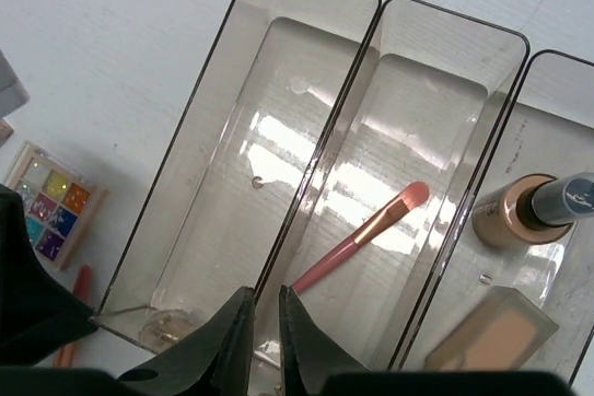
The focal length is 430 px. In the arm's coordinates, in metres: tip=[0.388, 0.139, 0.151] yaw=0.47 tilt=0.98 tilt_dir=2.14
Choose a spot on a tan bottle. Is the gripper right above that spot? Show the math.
Tan bottle: pixel (525, 209)
Where the gripper would land: (304, 293)
Error right in the image ~ 0.115 m
Error up in the image ~ 0.044 m
Image right, in the arm's axes = (cos(yaw), sin(yaw)) = (cos(0.47), sin(0.47)) = (0.892, 0.453)
Image up, in the arm's axes = (-sin(yaw), cos(yaw)) = (-0.453, 0.892)
Move = error right * image right + error up * image up = 0.115 * (0.892, 0.453) + 0.044 * (-0.453, 0.892) = (0.083, 0.091) m
Target = tip + move = (0.388, 0.139) + (0.083, 0.091) = (0.471, 0.230) m
Distance to move = sqrt(0.083**2 + 0.091**2) = 0.123 m
Lined up (within 0.02 m)? 0.123 >= 0.02, so no
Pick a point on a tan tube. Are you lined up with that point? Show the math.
Tan tube: pixel (492, 332)
Where the gripper would land: (304, 293)
Error right in the image ~ 0.108 m
Error up in the image ~ -0.019 m
Image right, in the arm's axes = (cos(yaw), sin(yaw)) = (cos(0.47), sin(0.47)) = (0.892, 0.453)
Image up, in the arm's axes = (-sin(yaw), cos(yaw)) = (-0.453, 0.892)
Move = error right * image right + error up * image up = 0.108 * (0.892, 0.453) + (-0.019) * (-0.453, 0.892) = (0.105, 0.032) m
Target = tip + move = (0.388, 0.139) + (0.105, 0.032) = (0.493, 0.171) m
Distance to move = sqrt(0.105**2 + 0.032**2) = 0.110 m
Lined up (within 0.02 m)? 0.110 >= 0.02, so no
